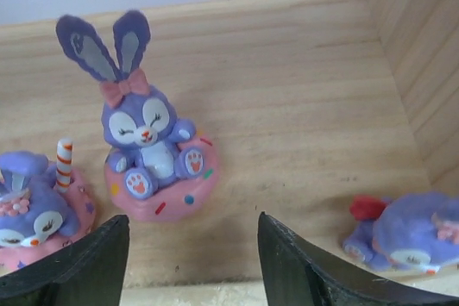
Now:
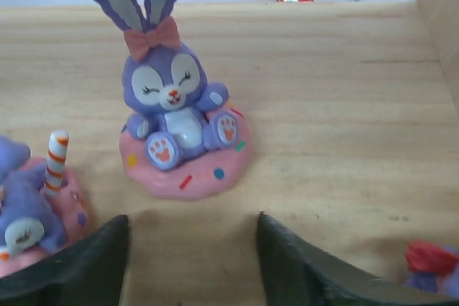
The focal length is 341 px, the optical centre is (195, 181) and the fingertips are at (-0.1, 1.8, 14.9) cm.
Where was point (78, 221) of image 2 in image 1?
[87, 209]
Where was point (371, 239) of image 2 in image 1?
[327, 198]
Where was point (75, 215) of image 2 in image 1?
[84, 205]
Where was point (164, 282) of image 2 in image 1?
[162, 252]
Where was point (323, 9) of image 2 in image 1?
[279, 1]
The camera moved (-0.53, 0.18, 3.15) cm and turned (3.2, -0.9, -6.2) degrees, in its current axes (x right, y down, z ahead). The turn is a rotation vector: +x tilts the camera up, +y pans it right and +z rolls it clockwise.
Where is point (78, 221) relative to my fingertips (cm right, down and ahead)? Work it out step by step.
In image 1: (87, 209)
Lens distortion: small, but the point shifts too little to triangulate reliably
Estimated depth ≈ 14.4 cm
Right of the camera = (x − centre x) × depth / focal length = (78 − 195) × 14.4 / 341 = -4.9 cm
Down from the camera = (y − centre y) × depth / focal length = (221 − 181) × 14.4 / 341 = 1.7 cm
Offset = (right, down, depth) − fingertips = (-4.9, 1.7, 14.4) − (-0.1, 1.8, 14.9) = (-4.8, -0.1, -0.5) cm
Is that point where the fingertips would close? maybe
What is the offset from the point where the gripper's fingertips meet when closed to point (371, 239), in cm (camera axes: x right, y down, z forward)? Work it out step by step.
In image 1: (327, 198)
Lens distortion: small
Corrected for the turn = (327, 198) rotated by (-3.2, 0.9, 6.2) degrees = (330, 232)
Shift in x = 330 − 371 = -41 px
Pixels from centre = 330 − 195 = 135 px
Depth = (focal length × move right − pixels from centre × move ahead) / shift = (341 × (-0.53) − 135 × 3.15) / (-41) = (-180.73 − 425.25) / (-41) = -605.98 / (-41) = 14.8 cm
Right of the camera = (x − centre x) × depth / focal length = (371 − 195) × 14.8 / 341 = 7.6 cm
Down from the camera = (y − centre y) × depth / focal length = (239 − 181) × 14.8 / 341 = 2.5 cm
Offset = (right, down, depth) − fingertips = (7.6, 2.5, 14.8) − (-0.1, 1.8, 14.9) = (7.7, 0.7, -0.1) cm
Is that point where the fingertips would close? no
